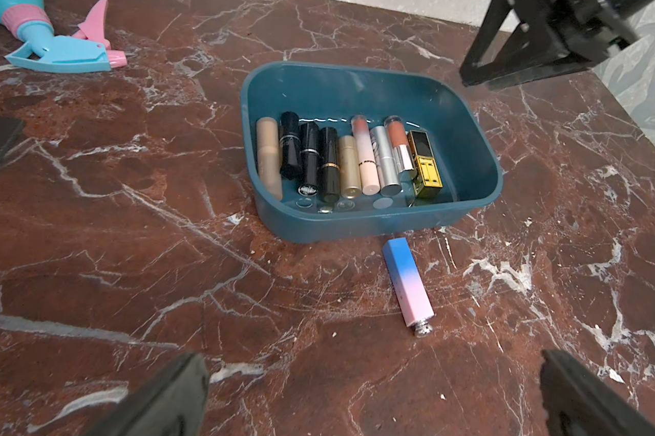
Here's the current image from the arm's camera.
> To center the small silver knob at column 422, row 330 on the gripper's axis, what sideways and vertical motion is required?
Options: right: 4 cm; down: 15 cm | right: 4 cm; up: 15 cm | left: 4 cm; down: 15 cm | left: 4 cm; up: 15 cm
right: 4 cm; down: 15 cm
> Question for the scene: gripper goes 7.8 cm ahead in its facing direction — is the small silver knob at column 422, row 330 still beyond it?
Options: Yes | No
Yes
